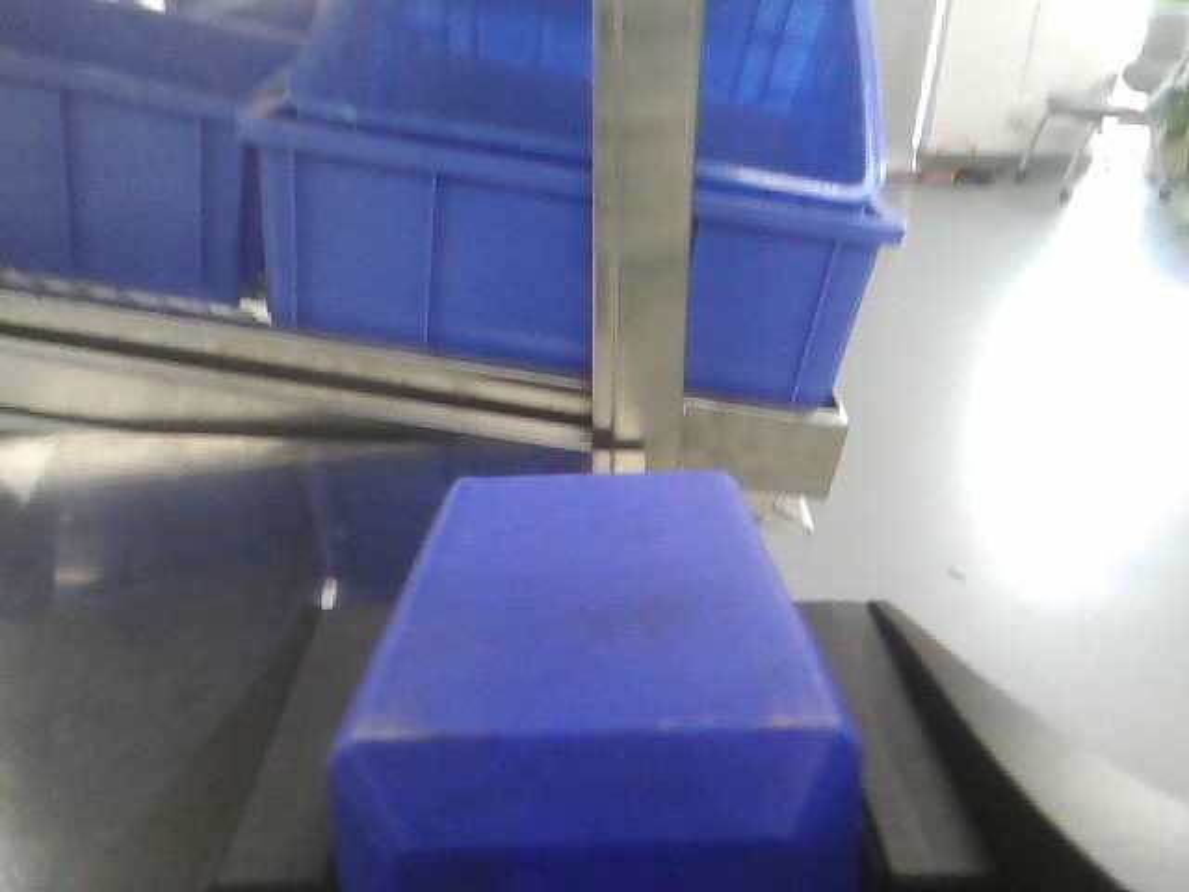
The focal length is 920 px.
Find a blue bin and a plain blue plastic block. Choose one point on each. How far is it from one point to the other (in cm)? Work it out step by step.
Blue bin: at (125, 171), depth ~ 76.1 cm
Plain blue plastic block: at (597, 707), depth ~ 7.5 cm
Gap across the image ~ 44.3 cm
Depth gap = 76.1 - 7.5 = 68.6 cm
Distance = sqrt(gap across the image**2 + depth gap**2) = sqrt(44.3**2 + 68.6**2) = 81.7 cm
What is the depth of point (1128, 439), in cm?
235.6
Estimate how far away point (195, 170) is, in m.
0.76
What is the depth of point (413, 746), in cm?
7.1
